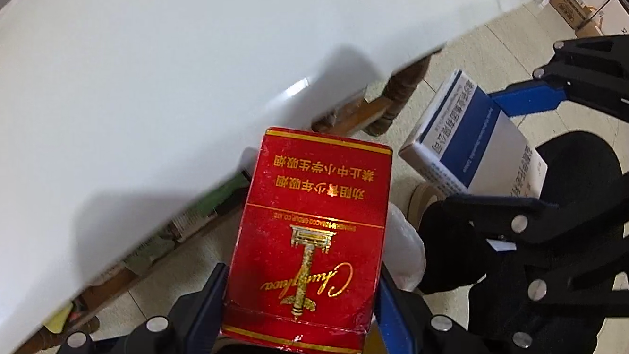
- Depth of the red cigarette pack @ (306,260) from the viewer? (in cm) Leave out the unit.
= 9.9
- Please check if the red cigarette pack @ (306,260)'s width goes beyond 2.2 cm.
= Yes
